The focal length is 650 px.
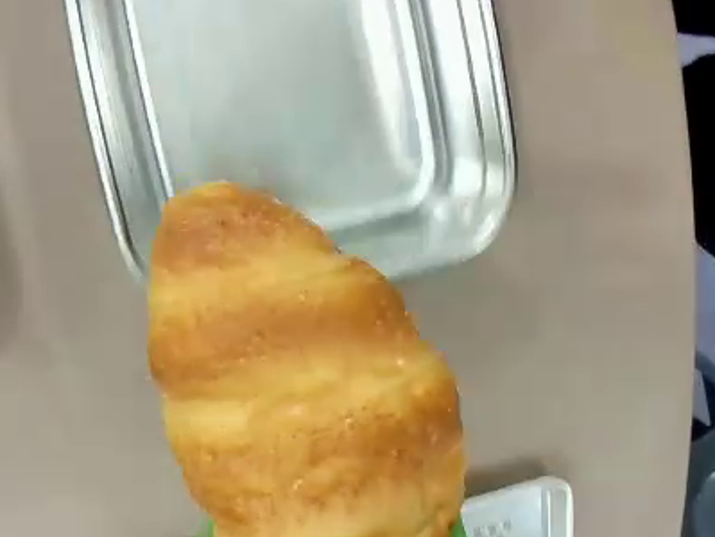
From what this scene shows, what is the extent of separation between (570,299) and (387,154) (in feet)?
0.351

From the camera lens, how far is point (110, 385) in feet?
0.809

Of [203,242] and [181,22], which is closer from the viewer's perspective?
[203,242]

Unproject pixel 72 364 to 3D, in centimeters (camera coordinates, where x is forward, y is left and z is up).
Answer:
(24.2, 11.5, -3.7)

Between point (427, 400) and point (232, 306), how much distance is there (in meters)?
0.036

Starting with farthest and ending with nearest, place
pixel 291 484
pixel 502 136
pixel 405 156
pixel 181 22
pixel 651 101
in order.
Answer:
pixel 651 101
pixel 405 156
pixel 181 22
pixel 502 136
pixel 291 484

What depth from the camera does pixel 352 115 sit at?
0.250 m

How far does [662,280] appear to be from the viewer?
29.3 cm

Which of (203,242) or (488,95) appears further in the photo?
(488,95)

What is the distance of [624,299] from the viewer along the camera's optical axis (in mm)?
290

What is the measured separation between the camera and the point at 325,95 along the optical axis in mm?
247

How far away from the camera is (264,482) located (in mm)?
95

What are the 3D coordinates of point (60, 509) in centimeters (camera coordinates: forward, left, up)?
(25.1, 13.1, -10.4)

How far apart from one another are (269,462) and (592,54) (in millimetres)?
241

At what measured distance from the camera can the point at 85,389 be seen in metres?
0.244

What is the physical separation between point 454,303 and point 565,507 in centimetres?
12.1

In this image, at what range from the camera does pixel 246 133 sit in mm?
242

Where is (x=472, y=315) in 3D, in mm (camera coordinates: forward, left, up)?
(274, -49, -20)

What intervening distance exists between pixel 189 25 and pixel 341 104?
2.62 inches

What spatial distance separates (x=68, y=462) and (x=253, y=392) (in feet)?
0.639

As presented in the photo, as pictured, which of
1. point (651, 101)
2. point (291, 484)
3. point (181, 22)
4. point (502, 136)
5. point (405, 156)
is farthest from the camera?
point (651, 101)

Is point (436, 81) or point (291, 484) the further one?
point (436, 81)

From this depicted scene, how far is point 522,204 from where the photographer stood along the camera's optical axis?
0.884ft
